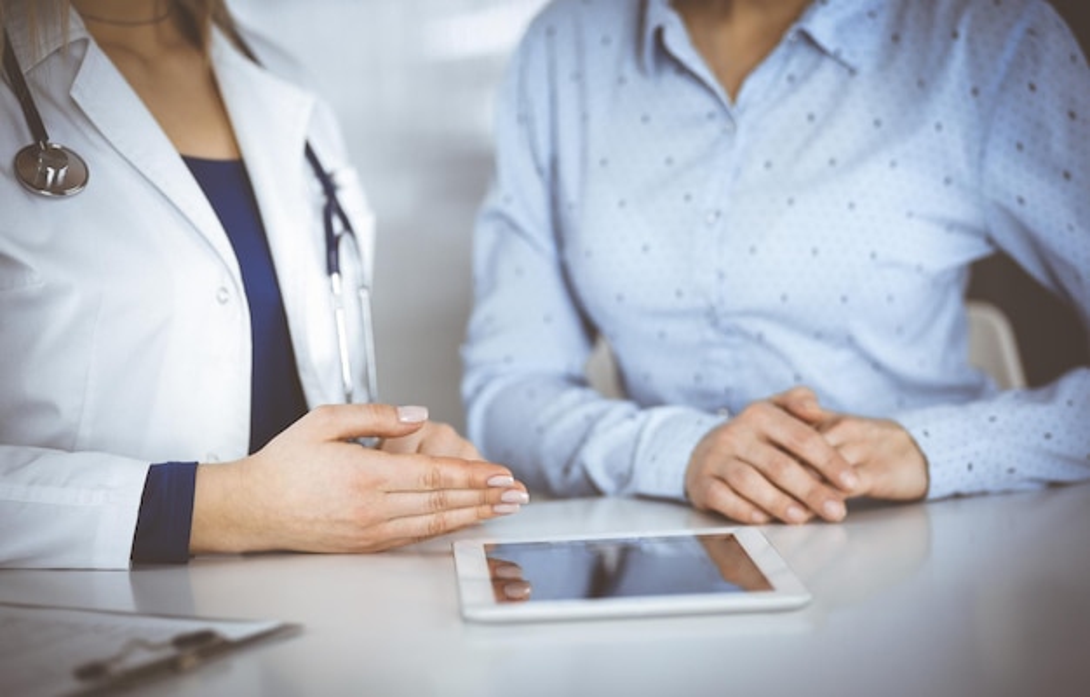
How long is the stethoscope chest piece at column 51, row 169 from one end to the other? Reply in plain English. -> I make the stethoscope chest piece at column 51, row 169 about 5.3 centimeters.
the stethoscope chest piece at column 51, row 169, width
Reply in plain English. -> I'd say 3.8 centimeters.
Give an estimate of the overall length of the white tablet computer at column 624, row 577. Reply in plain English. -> 21.3 centimeters end to end.
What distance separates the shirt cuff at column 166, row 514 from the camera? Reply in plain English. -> It's about 116.1 centimeters away.
